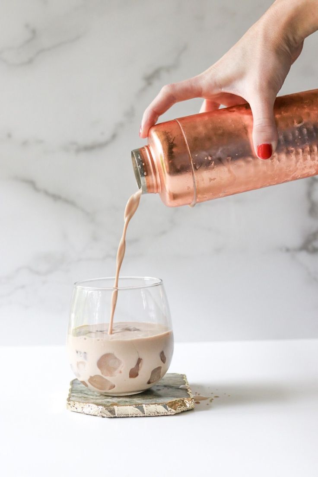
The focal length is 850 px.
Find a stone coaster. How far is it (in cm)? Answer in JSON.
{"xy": [136, 403], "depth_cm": 71.0}
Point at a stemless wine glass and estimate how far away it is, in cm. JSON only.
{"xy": [126, 338], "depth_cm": 71.3}
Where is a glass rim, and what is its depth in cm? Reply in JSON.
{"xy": [129, 287], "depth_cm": 73.1}
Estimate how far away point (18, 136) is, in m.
0.936
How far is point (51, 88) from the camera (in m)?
0.929
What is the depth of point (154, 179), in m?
0.692
